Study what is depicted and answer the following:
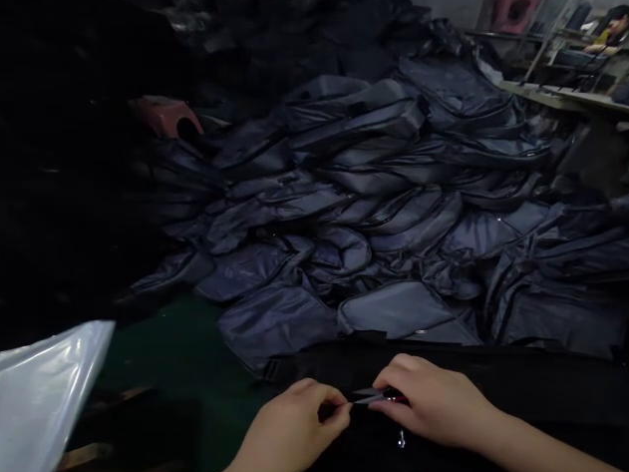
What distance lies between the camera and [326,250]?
119.2cm

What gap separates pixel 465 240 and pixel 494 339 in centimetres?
47.2

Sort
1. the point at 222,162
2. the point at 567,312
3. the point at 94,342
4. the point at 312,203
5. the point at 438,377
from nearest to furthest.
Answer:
the point at 438,377
the point at 94,342
the point at 567,312
the point at 312,203
the point at 222,162

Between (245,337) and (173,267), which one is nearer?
(245,337)

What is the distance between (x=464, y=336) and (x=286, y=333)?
1.730 ft

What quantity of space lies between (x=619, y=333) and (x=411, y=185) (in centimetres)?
89.1

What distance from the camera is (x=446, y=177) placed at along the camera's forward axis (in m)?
1.237

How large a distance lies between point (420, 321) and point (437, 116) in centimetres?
94.1

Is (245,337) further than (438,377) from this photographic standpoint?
Yes

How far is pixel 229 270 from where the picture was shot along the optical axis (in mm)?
1260

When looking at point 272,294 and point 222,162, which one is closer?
point 272,294

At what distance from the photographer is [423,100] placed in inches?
46.78

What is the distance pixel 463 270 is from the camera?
1012 millimetres

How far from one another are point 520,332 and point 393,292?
43.0cm

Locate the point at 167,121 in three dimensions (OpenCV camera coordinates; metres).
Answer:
(-0.736, -0.754, 2.034)

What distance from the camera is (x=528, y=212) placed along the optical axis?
1.112 metres

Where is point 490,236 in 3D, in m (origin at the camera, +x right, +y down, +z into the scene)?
(0.635, -0.008, 1.075)

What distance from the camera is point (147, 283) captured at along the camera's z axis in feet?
3.794

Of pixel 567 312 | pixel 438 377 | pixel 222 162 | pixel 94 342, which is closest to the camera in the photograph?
pixel 438 377

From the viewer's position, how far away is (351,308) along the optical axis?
2.931 ft

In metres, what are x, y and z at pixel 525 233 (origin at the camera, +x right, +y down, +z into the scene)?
(0.741, -0.021, 1.028)

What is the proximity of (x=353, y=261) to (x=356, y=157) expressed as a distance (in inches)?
18.41

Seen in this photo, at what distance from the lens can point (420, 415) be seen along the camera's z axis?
23.3 cm
